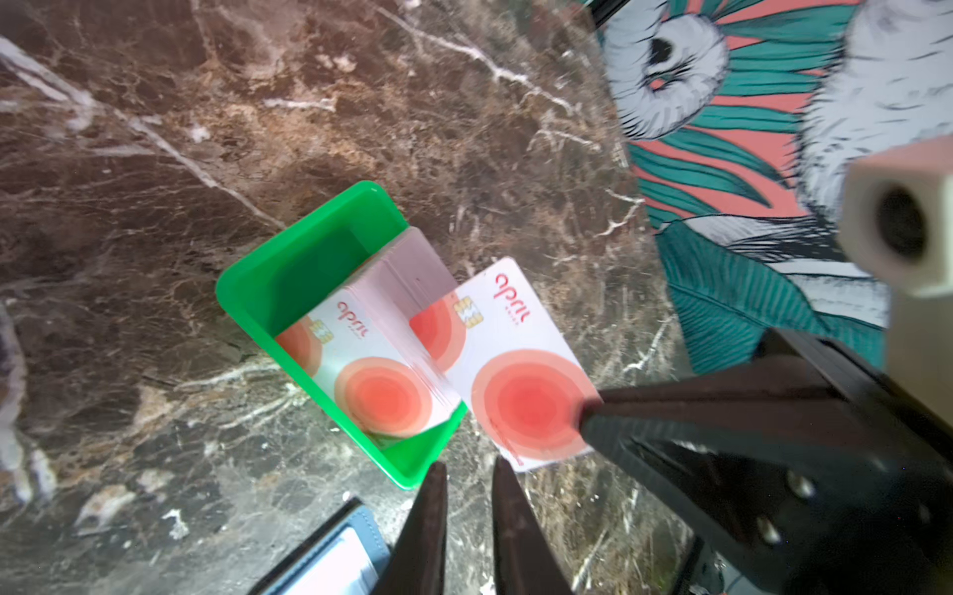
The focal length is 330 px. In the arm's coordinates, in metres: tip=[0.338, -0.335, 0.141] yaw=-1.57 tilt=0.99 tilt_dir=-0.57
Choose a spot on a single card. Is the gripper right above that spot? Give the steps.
Single card: at (515, 370)
Where the gripper would land: (355, 449)
Offset right in the picture ≈ 0.026 m
Offset up in the picture ≈ 0.029 m
Picture right, in the arm's axes = (cos(yaw), sin(yaw)) = (cos(-1.57), sin(-1.57)) = (0.001, -1.000)
Picture up, in the arm's axes = (-sin(yaw), cos(yaw)) = (1.000, 0.001)
Move = offset right · picture right + offset up · picture up = 0.026 · (0.001, -1.000) + 0.029 · (1.000, 0.001) = (0.029, -0.026) m
Goal = tip + move = (0.338, -0.335) + (0.029, -0.026) = (0.367, -0.361) m
Length of the move = √(0.029² + (-0.026)²) = 0.039 m
Lined up (within 0.02 m)? 0.039 ≥ 0.02, so no
